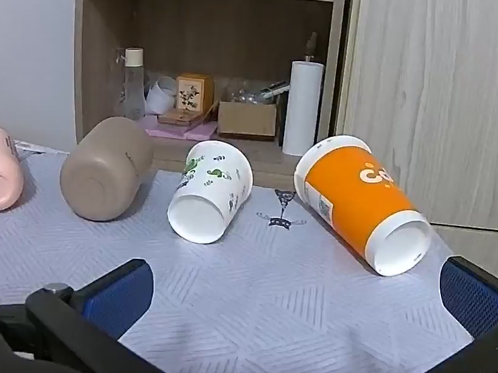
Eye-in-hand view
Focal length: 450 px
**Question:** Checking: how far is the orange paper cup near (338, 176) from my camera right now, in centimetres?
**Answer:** 40.9 cm.

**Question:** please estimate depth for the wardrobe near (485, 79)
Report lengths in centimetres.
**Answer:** 66.3 cm.

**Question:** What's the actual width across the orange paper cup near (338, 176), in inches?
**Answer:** 2.7 in.

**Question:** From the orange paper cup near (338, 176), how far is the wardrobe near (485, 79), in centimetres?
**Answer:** 39.5 cm.

